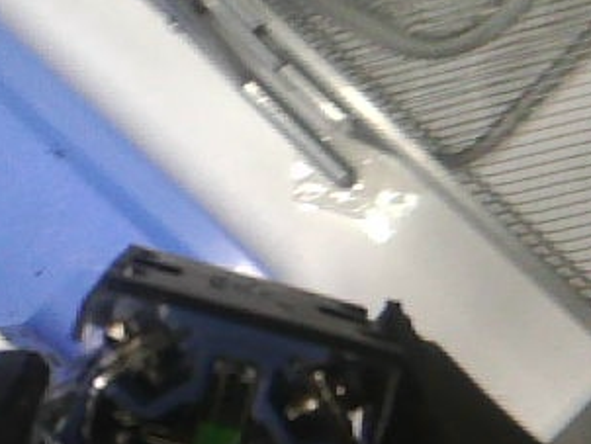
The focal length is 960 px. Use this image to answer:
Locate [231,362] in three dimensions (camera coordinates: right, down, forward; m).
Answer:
(-0.007, 0.015, 0.104)

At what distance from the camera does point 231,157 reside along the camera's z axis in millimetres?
388

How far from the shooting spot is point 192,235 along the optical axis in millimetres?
355

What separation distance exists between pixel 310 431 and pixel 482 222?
0.496 feet

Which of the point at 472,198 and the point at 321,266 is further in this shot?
the point at 321,266

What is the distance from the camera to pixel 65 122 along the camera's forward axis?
361 mm

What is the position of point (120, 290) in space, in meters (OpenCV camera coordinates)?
(-0.019, 0.008, 0.105)

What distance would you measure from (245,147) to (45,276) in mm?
97

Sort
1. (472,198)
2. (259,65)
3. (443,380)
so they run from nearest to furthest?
(443,380) < (472,198) < (259,65)

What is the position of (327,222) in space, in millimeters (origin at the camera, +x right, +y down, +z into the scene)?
(13, 0, 384)

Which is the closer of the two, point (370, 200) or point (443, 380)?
point (443, 380)

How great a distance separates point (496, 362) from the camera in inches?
14.72

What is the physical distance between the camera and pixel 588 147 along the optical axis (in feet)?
1.242

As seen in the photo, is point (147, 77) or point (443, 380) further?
point (147, 77)

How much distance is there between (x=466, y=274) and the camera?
0.378m

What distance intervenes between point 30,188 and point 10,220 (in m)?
0.015

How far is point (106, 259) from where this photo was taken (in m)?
0.383

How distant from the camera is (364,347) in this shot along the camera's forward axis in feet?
0.350

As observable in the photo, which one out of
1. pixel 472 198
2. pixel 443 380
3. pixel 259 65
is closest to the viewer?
pixel 443 380

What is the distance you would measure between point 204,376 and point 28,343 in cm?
28.3

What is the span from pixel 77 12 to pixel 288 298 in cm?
30.9

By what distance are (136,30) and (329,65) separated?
168 mm

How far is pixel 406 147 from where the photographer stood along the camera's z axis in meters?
0.248
